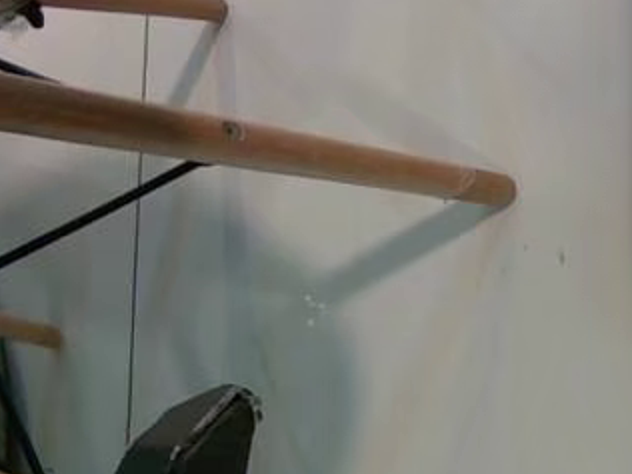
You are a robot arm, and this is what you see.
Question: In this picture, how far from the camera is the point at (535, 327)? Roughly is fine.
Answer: about 56cm

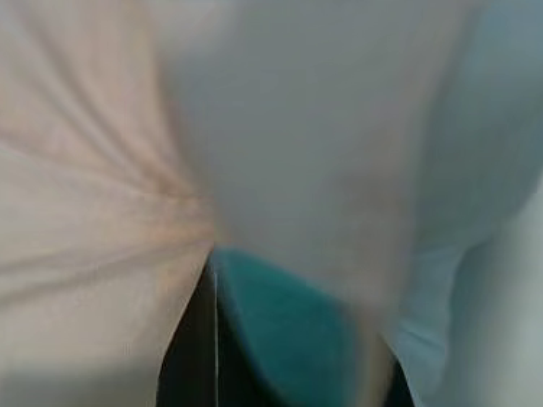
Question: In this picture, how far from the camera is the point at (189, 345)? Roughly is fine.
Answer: about 8cm

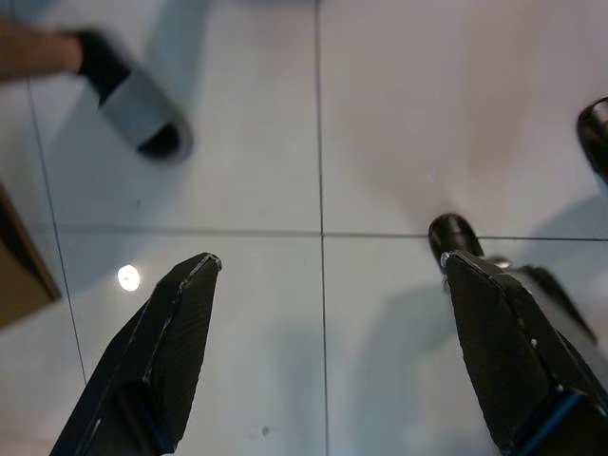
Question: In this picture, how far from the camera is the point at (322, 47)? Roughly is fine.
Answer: about 61cm

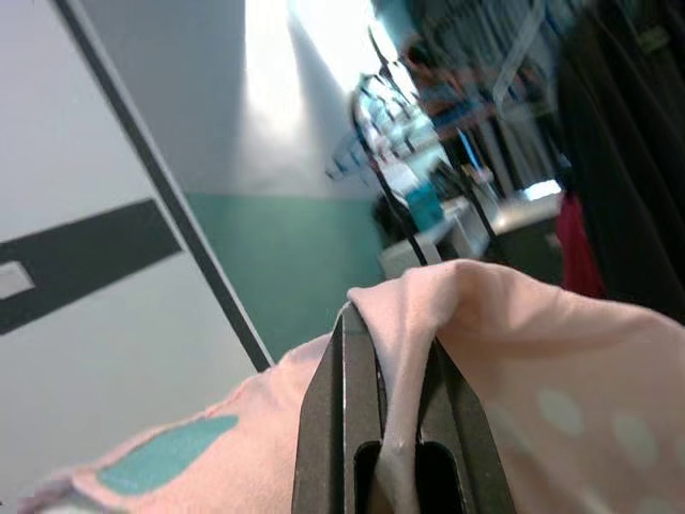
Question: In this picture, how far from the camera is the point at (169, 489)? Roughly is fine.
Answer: about 9cm

